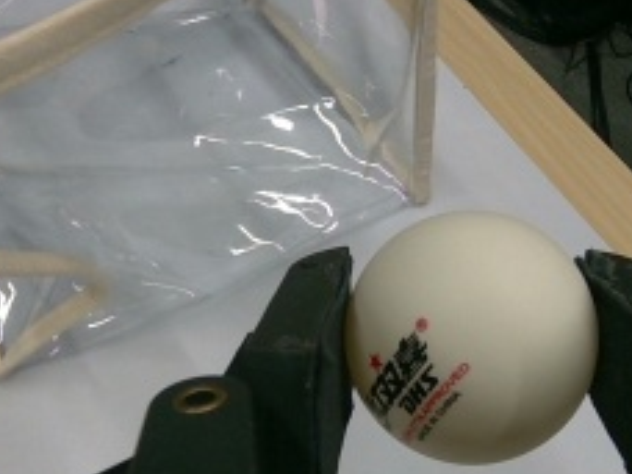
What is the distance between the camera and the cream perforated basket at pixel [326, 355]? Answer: This image doesn't seem to have a cream perforated basket in it.
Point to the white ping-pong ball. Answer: [469, 339]
